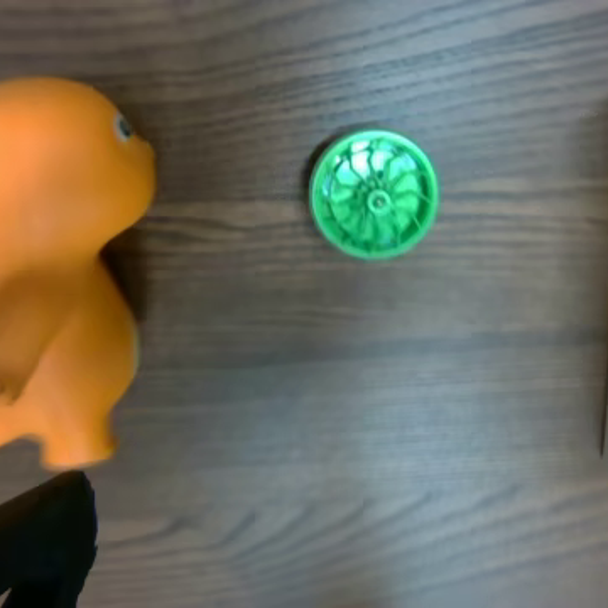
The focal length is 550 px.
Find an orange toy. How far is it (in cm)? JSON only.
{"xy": [38, 161], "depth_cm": 17.1}
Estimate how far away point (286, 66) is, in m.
0.220
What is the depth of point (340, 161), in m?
0.211
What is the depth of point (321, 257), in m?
0.247
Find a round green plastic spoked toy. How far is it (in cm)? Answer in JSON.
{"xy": [372, 178], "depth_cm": 21.4}
